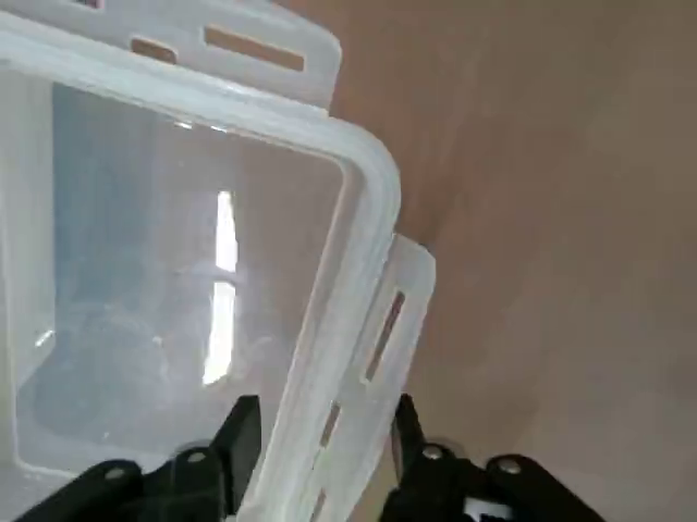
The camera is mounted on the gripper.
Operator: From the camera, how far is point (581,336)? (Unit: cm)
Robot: 28.9
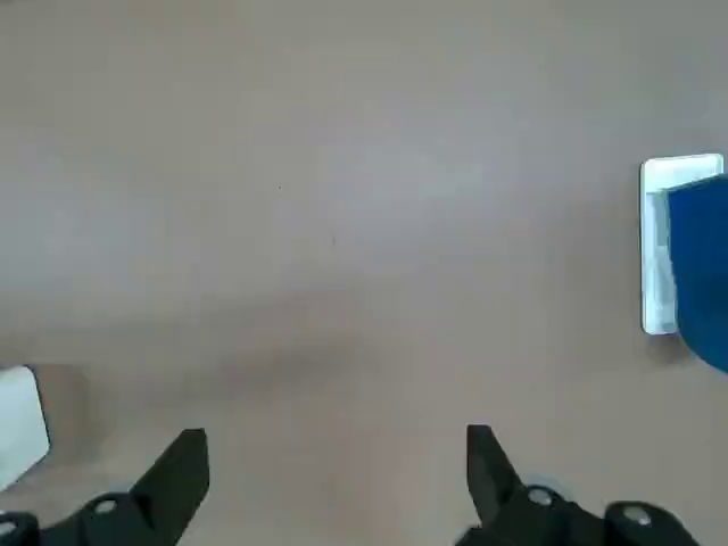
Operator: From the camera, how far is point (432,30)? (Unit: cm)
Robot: 56.2
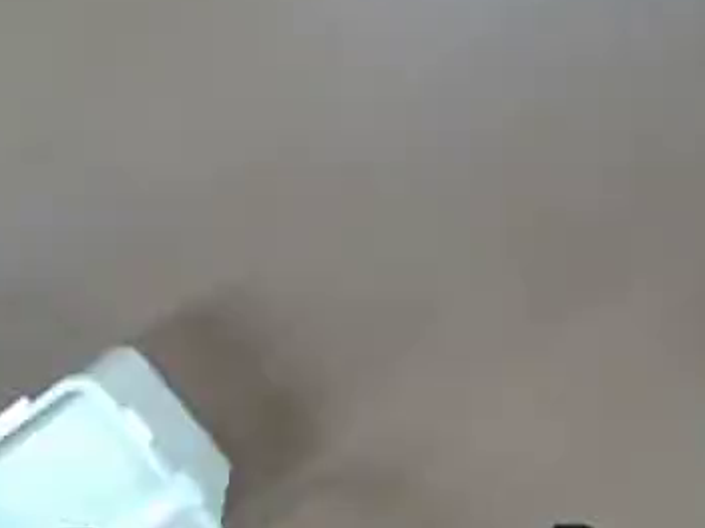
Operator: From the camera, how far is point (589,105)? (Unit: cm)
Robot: 54.2
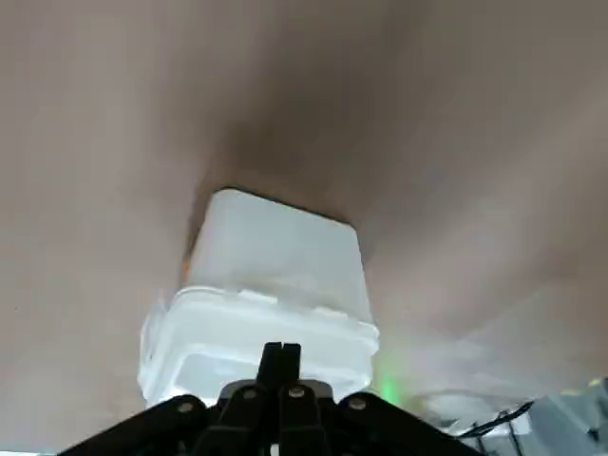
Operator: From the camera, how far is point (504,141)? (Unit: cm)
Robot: 26.0
